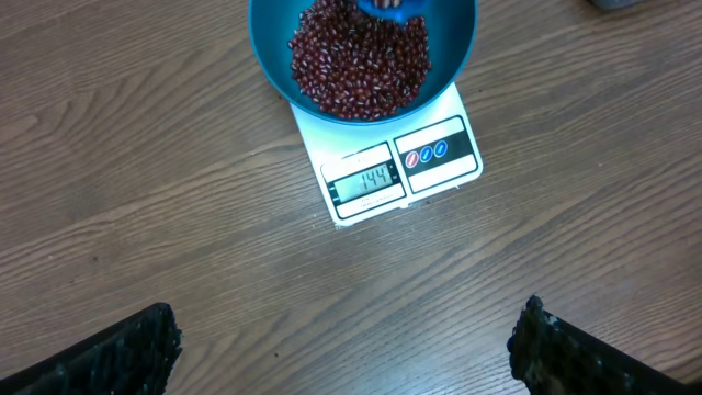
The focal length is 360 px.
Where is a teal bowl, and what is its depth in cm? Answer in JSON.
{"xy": [454, 23], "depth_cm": 28.7}
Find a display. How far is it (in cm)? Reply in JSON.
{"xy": [371, 180], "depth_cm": 33.8}
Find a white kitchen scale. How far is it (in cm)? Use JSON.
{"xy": [393, 162], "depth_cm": 33.7}
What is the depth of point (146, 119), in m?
0.363
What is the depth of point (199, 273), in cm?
35.6
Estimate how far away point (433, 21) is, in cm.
31.1
